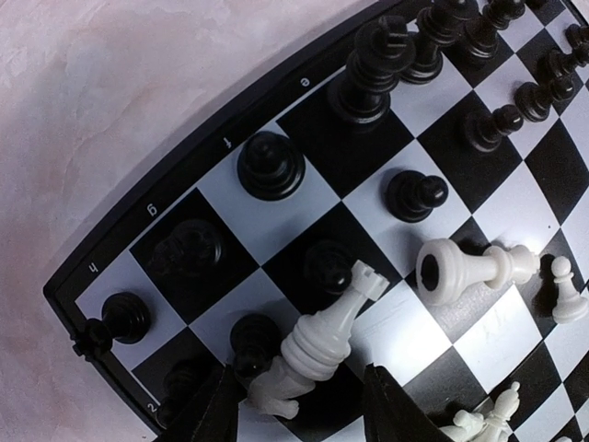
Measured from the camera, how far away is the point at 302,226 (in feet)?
0.319

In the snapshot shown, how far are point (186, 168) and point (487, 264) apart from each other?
97 millimetres

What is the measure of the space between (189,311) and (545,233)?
13.0cm

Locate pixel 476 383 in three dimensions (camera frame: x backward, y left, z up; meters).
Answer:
(-0.098, -0.067, -0.060)

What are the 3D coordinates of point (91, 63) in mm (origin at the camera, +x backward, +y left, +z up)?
(-113, 91, 70)

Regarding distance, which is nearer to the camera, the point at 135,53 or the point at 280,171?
the point at 280,171

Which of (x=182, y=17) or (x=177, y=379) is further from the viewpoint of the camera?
(x=182, y=17)

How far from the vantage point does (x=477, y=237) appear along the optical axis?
0.097 metres

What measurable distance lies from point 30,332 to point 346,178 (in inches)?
6.29

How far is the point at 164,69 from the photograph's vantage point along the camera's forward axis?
0.372ft

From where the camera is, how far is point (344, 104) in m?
0.088

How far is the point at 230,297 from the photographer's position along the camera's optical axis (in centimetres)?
9.8

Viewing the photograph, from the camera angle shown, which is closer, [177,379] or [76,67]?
[177,379]

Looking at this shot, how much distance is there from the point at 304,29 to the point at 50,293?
14.3 centimetres

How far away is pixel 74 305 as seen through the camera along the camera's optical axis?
0.099 meters

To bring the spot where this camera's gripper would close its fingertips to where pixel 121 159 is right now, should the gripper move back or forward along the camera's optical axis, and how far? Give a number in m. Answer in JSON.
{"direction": "forward", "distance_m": 0.019}

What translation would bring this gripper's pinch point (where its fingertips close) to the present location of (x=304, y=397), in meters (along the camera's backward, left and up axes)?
(-0.004, -0.001, -0.008)

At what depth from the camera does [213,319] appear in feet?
0.322

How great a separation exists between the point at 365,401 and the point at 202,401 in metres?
0.053

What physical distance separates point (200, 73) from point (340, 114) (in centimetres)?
6.1

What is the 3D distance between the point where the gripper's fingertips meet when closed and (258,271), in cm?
3.8

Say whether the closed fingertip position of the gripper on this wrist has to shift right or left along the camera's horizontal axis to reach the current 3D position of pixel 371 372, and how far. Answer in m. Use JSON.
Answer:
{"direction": "right", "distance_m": 0.021}

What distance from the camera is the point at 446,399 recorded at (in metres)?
0.098

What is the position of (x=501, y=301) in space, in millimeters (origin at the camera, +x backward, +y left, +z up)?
(-97, -73, -28)

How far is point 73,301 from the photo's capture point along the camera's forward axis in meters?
0.098
